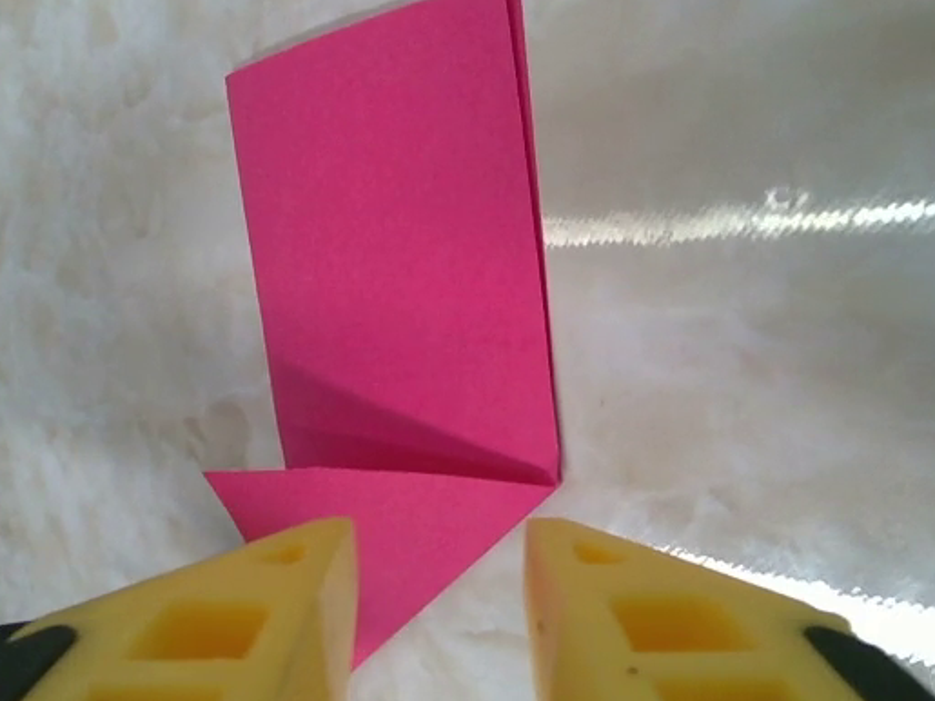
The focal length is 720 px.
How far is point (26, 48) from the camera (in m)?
0.279
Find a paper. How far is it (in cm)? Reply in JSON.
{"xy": [383, 129], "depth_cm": 16.4}
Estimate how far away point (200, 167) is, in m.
0.214
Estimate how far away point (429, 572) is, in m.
0.175
